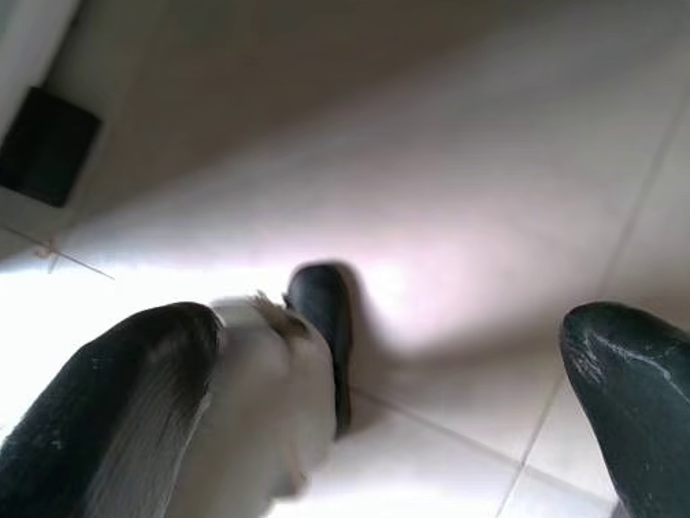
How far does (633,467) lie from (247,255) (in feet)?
1.91

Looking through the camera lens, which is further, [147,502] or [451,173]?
[451,173]

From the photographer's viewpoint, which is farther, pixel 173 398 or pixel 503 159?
pixel 503 159

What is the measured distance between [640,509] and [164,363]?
2.80 inches

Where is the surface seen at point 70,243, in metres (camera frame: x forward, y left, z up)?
(0.650, 0.320, 0.018)

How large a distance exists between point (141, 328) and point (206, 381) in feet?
0.07

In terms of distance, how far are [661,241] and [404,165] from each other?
30.1 centimetres

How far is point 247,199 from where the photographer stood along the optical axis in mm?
641

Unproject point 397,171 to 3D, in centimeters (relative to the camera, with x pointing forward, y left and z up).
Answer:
(62.8, -6.0, 9.8)

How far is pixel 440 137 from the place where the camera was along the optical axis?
0.63m

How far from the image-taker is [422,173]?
0.63 m

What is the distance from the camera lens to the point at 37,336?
65.3 centimetres

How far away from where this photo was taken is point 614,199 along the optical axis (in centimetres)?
61.6

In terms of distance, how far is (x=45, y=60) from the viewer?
613 mm

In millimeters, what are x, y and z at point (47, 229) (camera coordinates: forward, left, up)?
(651, 347, 34)

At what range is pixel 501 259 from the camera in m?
0.62

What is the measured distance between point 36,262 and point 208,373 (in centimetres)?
64.8

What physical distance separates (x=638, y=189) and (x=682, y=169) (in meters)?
0.06

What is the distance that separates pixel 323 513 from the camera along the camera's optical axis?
63.4cm

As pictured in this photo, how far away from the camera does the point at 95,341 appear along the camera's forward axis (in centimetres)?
7.6

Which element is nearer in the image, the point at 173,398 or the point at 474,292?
the point at 173,398
